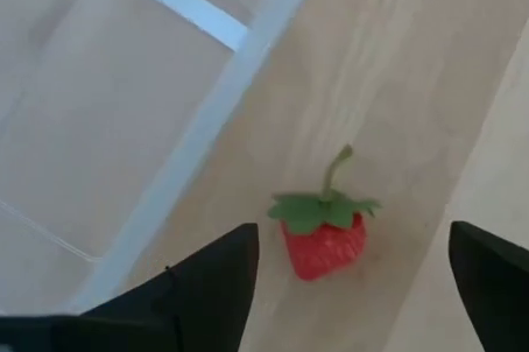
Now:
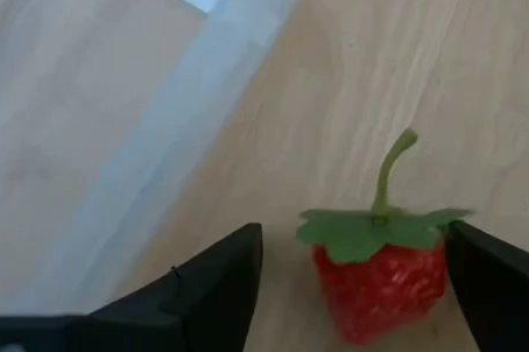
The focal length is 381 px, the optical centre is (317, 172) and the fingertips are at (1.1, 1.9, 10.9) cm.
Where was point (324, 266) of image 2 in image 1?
[286, 234]
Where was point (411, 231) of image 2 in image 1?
[343, 214]
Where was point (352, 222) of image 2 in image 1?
[307, 204]
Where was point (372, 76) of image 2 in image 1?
[333, 92]
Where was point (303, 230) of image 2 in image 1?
[272, 210]
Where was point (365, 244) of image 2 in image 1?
[311, 221]
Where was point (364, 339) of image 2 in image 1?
[310, 278]
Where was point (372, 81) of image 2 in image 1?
[333, 95]
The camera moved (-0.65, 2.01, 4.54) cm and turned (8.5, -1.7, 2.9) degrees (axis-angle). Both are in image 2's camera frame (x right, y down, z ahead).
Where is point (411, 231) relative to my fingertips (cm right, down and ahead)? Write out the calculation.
In image 1: (343, 214)
Lens distortion: small
Corrected for the turn = (343, 214) rotated by (-8.5, 1.7, -2.9) degrees = (359, 271)
Shift in x = 359 − 411 = -52 px
Pixels from centre = 359 − 317 = 42 px
Depth = (focal length × move right − pixels from centre × move ahead) ÷ shift = (381 × (-0.65) − 42 × 4.54) ÷ (-52) = (-247.65 − 190.68) ÷ (-52) = -438.33 ÷ (-52) = 8.4 cm
Right of the camera = (x − centre x) × depth ÷ focal length = (411 − 317) × 8.4 ÷ 381 = 2.1 cm
Down from the camera = (y − centre y) × depth ÷ focal length = (231 − 172) × 8.4 ÷ 381 = 1.3 cm
From the fingertips = (right, down, depth) − fingertips = (2.1, 1.3, 8.4) − (1.1, 1.9, 10.9) = (1.0, -0.6, -2.5) cm
If I closed now, would that point be between the fingertips? maybe
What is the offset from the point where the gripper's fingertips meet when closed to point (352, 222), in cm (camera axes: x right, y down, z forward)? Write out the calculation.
In image 1: (307, 204)
Lens distortion: small
Corrected for the turn = (307, 204) rotated by (-8.5, 1.7, -2.9) degrees = (321, 262)
Shift in y = 262 − 222 = 40 px
Pixels from centre = 262 − 172 = 90 px
Depth = (focal length × move down − pixels from centre × move ahead) ÷ shift = (381 × 2.01 − 90 × 4.54) ÷ 40 = (765.81 − 408.6) ÷ 40 = 357.21 ÷ 40 = 8.9 cm
Right of the camera = (x − centre x) × depth ÷ focal length = (352 − 317) × 8.9 ÷ 381 = 0.8 cm
Down from the camera = (y − centre y) × depth ÷ focal length = (222 − 172) × 8.9 ÷ 381 = 1.2 cm
From the fingertips = (right, down, depth) − fingertips = (0.8, 1.2, 8.9) − (1.1, 1.9, 10.9) = (-0.3, -0.7, -2.0) cm
If I closed now, would that point be between the fingertips? maybe
